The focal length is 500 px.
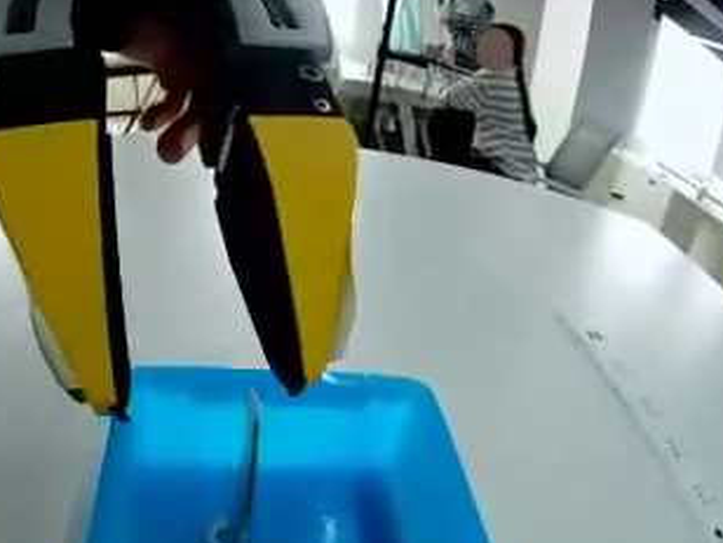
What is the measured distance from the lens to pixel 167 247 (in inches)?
14.57

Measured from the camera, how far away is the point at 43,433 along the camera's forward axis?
18.5cm

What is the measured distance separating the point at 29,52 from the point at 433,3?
80.26 inches

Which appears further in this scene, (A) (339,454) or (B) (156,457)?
(A) (339,454)

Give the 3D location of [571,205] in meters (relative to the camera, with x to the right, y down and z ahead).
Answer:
(0.381, -0.135, 0.841)

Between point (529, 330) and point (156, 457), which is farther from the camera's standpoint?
point (529, 330)

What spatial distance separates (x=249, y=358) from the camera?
0.27 meters

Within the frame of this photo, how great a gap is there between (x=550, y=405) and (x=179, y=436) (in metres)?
0.23

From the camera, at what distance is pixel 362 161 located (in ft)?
2.35

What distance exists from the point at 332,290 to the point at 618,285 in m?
0.56

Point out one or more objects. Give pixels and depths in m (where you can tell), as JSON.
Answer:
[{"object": "tweezers", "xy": [249, 494]}, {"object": "blue container", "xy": [386, 532], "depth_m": 0.183}]

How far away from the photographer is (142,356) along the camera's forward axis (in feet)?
0.82

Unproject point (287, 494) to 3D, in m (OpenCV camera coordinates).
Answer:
(-0.029, 0.093, 0.190)

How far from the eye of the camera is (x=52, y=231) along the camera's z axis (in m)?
0.06

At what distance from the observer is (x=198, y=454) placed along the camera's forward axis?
0.18 meters

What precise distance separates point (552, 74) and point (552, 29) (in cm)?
42.8

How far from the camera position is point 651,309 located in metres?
0.52

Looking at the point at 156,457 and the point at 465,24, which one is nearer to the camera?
the point at 156,457
